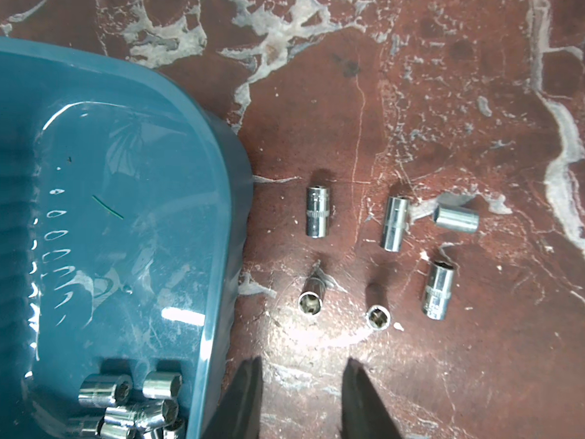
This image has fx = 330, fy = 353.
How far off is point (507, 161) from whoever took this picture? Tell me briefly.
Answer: Point (507, 161) has a depth from the camera of 0.160m.
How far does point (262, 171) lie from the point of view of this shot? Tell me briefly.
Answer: Point (262, 171) sits 0.186m from the camera.
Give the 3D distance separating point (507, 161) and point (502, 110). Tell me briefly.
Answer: A string stretched from point (507, 161) to point (502, 110) would measure 0.024m.
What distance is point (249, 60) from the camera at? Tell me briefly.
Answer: Point (249, 60) appears at a camera distance of 0.175m.
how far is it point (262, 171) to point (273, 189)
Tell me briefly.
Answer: Measured point to point, point (262, 171) and point (273, 189) are 0.012m apart.
